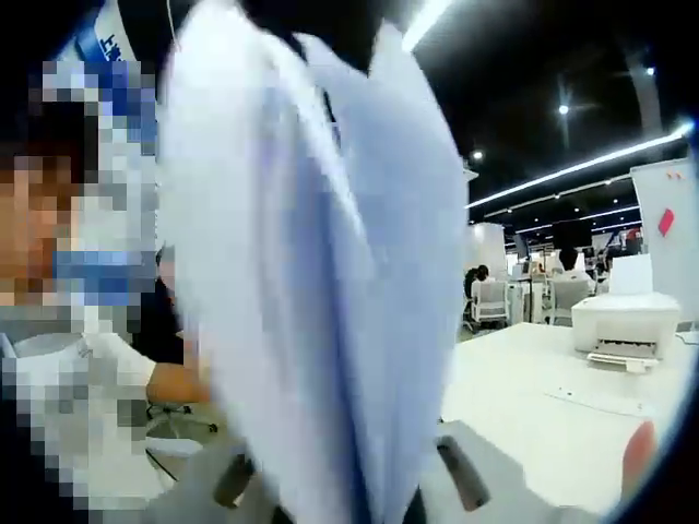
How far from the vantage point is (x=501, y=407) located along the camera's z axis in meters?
0.305

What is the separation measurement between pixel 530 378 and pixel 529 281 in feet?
10.389

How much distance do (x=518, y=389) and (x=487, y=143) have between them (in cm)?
340.4

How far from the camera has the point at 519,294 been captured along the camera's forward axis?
2714mm

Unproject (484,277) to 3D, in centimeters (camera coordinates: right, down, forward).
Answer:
(197.3, 19.4, 299.4)

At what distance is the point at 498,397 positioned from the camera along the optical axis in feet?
1.128

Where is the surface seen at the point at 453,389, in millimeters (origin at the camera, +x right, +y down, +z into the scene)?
(234, 283, 430)

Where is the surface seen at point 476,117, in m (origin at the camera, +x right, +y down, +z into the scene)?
(1.564, -1.835, 2.106)

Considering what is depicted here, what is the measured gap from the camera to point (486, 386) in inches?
15.87

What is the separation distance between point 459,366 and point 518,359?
190 millimetres

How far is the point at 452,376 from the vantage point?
49.8cm

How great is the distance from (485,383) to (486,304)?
277.7 centimetres

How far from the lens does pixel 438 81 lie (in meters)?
1.676

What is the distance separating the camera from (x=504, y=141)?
2.408 m

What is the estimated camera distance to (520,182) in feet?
11.053

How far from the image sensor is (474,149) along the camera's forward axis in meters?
2.750
